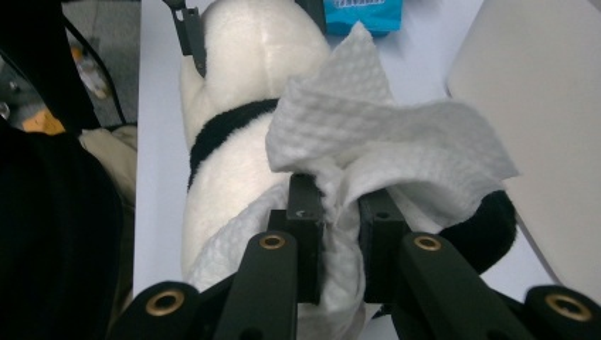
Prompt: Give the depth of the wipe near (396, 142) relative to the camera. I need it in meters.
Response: Around 0.094 meters.

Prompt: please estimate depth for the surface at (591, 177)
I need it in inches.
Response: Around 7.3 inches.

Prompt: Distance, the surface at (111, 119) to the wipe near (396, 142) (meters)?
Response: Around 1.292 meters.

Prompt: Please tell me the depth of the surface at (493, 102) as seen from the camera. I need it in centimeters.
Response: Around 25.2 centimeters.

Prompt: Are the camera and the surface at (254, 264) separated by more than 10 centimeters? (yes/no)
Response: No.

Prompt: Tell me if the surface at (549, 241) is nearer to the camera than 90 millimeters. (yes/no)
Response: No.

